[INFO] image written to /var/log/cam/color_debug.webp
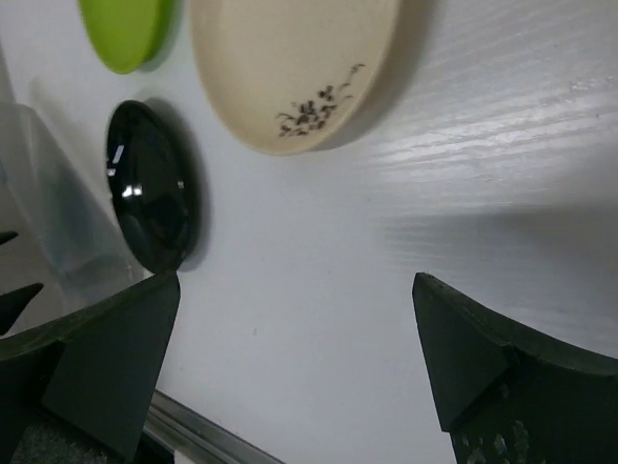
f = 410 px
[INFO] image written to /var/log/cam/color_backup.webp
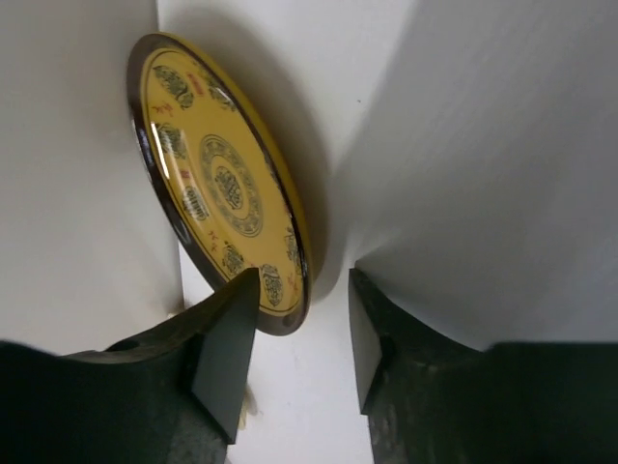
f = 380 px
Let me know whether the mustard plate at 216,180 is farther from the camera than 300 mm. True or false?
False.
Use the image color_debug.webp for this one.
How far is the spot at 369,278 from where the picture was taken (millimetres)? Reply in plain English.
That's 214 mm.
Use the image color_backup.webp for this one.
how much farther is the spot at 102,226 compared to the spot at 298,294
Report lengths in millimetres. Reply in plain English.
89 mm, approximately.
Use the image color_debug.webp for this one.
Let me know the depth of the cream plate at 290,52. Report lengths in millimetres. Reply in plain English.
Its depth is about 218 mm.
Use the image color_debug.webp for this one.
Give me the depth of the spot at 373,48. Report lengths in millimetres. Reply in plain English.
Somewhere near 180 mm.
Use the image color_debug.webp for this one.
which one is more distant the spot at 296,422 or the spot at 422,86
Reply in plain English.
The spot at 296,422 is further away.
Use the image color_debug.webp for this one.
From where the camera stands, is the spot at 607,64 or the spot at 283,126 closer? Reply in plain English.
That's the spot at 607,64.
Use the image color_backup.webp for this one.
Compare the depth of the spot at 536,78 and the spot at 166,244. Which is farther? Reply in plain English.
The spot at 166,244 is farther.
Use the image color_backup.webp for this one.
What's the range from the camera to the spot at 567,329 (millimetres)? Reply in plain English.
91 mm, roughly.
